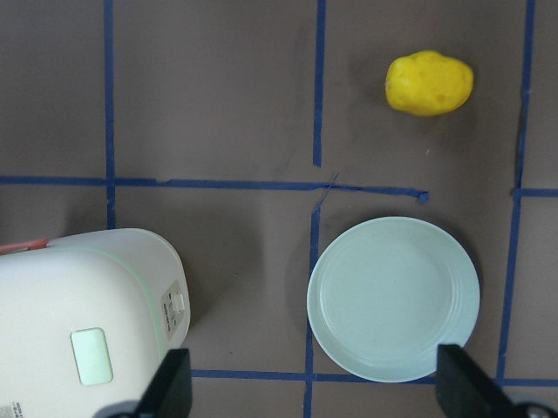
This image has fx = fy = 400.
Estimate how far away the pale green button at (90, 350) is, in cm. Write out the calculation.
True span ~ 4.4 cm
Endpoints: (86, 329), (97, 383)
Span in the image = sqrt((97 - 86)**2 + (383 - 329)**2) = 55 px
Depth = focal length * true span / span in the image = 400 * 4.4 / 55 = 32.0 cm
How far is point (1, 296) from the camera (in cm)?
30.7
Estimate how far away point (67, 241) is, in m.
0.39
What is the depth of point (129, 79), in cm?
46.8
